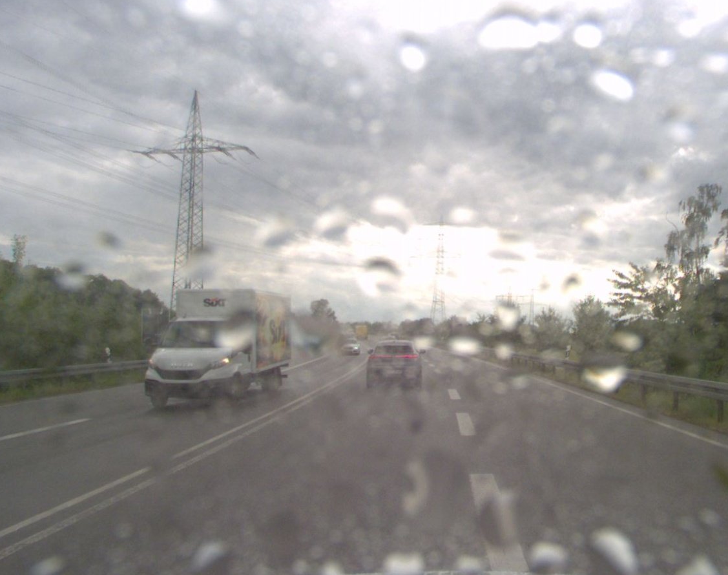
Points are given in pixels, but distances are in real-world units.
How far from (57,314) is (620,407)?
82.6 feet

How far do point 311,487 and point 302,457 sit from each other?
1.80 m

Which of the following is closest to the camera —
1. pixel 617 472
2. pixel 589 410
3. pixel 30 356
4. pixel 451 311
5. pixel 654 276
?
pixel 617 472

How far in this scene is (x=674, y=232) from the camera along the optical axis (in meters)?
53.5

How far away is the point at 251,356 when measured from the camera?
1676 cm

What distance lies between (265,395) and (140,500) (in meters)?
11.2

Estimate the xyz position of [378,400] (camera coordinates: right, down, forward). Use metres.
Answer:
(0.45, 2.78, 15.37)

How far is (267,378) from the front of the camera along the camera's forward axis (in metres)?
20.4

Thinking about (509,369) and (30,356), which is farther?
(509,369)

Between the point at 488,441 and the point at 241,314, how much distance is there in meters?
10.7

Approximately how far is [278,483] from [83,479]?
2.32m

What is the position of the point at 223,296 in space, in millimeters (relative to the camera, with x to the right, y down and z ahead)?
(-3824, 279, 18278)

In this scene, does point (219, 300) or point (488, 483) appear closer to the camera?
point (488, 483)

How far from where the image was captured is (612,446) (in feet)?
27.1

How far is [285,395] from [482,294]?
5386 cm

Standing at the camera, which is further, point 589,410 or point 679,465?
point 589,410

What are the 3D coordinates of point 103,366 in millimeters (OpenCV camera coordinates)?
(-9216, 2889, 23631)

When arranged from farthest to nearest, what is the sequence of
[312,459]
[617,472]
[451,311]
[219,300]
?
[451,311] → [219,300] → [312,459] → [617,472]

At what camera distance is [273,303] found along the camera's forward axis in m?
18.9

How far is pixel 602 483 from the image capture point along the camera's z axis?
6.09 m

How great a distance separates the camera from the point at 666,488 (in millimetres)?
5716

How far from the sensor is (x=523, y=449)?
321 inches

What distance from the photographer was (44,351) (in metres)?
28.0
